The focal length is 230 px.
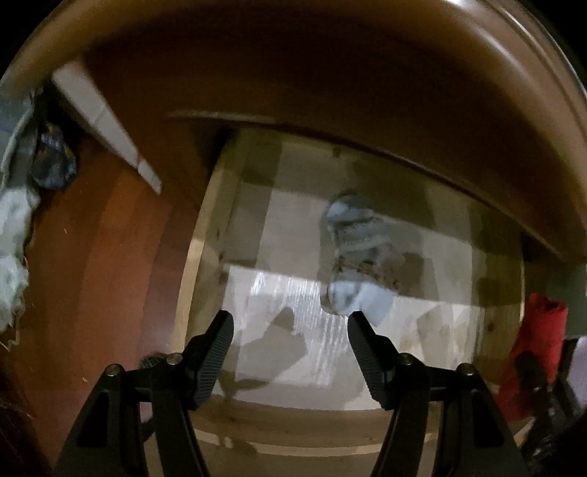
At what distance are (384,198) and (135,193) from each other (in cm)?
57.9

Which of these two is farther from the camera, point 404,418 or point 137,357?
point 137,357

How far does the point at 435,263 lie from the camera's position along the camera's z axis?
0.223 meters

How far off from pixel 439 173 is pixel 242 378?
216 mm

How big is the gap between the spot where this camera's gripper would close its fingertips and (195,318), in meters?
0.064

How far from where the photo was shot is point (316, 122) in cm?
7.7

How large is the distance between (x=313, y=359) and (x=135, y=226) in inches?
20.31

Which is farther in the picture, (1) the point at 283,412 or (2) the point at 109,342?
(2) the point at 109,342

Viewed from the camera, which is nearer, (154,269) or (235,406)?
(235,406)

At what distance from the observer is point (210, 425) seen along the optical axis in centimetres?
12.4

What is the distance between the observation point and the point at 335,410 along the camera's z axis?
0.184m

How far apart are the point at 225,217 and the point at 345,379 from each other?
186 mm

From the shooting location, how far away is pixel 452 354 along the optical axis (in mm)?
204

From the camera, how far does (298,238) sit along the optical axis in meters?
0.212

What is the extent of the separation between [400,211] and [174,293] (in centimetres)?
45.7

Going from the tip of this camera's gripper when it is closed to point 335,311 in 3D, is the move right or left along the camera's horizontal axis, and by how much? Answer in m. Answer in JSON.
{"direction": "right", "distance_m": 0.040}

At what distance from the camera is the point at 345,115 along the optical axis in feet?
0.229

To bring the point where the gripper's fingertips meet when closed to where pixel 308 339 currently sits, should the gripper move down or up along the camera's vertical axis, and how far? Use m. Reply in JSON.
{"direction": "down", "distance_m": 0.045}

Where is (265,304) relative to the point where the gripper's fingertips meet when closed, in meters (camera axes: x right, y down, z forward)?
(-0.022, 0.012, 0.067)

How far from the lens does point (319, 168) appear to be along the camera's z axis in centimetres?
22.8

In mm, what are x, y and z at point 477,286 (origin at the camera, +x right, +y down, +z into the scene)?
(256, 46, 226)

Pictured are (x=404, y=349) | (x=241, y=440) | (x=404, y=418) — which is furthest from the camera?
(x=404, y=349)

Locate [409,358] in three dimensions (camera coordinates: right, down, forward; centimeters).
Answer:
(4.6, 4.1, 7.1)

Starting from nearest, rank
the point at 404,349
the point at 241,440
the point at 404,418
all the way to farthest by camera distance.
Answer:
the point at 404,418
the point at 241,440
the point at 404,349

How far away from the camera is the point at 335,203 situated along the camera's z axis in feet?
0.724

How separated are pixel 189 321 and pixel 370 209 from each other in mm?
181

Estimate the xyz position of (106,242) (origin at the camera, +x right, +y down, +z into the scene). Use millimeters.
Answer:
(-478, -27, 445)
